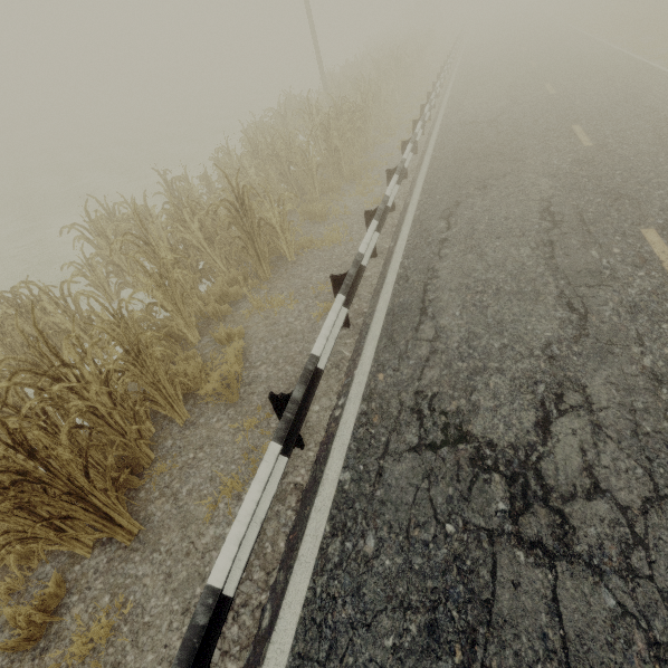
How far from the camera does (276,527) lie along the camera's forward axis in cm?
328

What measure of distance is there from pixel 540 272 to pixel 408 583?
14.3 feet

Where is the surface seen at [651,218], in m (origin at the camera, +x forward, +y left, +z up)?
(5.53, -4.89, 1.77)

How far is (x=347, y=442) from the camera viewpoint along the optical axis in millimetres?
3674

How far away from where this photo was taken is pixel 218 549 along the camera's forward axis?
10.7ft

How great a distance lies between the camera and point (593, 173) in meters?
7.06

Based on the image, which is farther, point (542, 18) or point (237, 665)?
point (542, 18)

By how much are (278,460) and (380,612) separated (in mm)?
1300

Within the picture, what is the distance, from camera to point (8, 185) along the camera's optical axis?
76.9 feet

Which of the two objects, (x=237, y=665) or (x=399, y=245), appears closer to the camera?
(x=237, y=665)

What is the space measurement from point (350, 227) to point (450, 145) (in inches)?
191

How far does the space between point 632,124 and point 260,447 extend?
11.3m

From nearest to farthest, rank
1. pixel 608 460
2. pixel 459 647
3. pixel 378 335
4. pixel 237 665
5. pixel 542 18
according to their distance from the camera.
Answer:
pixel 459 647 < pixel 237 665 < pixel 608 460 < pixel 378 335 < pixel 542 18

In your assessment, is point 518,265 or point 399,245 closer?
point 518,265

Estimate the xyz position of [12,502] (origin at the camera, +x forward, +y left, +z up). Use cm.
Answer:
(253, 229, -120)

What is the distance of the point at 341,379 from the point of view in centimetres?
450

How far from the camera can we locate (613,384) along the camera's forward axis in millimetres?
3503

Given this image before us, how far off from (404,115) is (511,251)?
483 inches

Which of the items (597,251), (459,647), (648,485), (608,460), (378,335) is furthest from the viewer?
(597,251)

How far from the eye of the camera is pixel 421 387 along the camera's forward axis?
399 cm

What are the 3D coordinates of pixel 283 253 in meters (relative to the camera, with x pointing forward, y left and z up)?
(7.10, 1.00, 1.60)

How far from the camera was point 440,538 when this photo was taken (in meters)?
2.81
